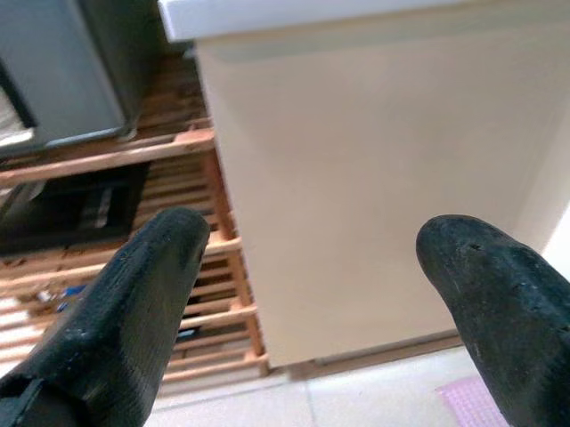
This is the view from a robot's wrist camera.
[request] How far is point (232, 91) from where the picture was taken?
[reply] It's about 362mm away.
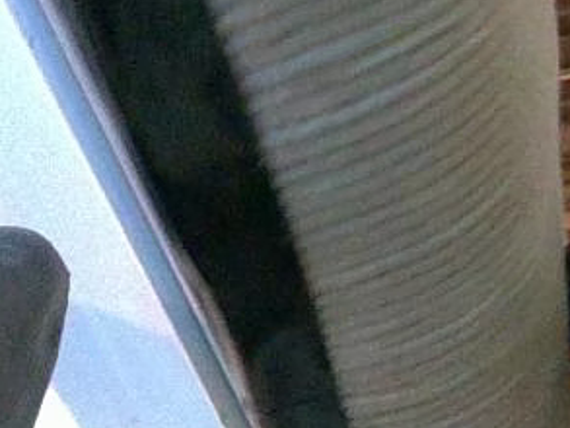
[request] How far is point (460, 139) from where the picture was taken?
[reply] It's about 67mm away.
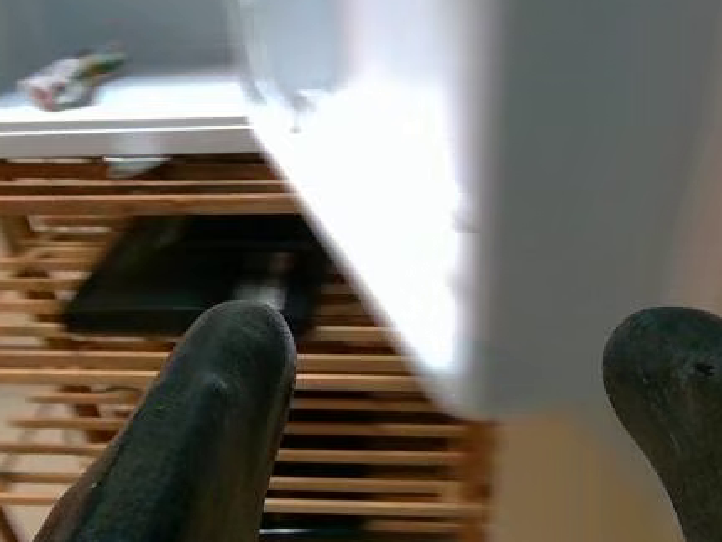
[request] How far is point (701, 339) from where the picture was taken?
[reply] It's about 81mm away.
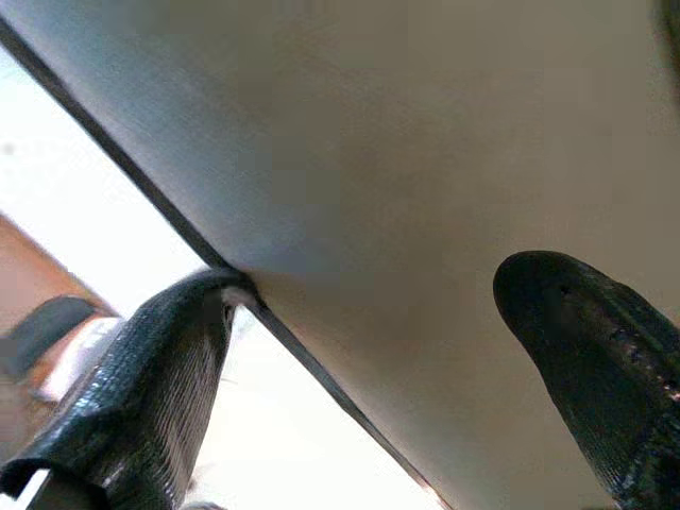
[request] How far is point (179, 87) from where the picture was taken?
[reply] It's about 84mm away.
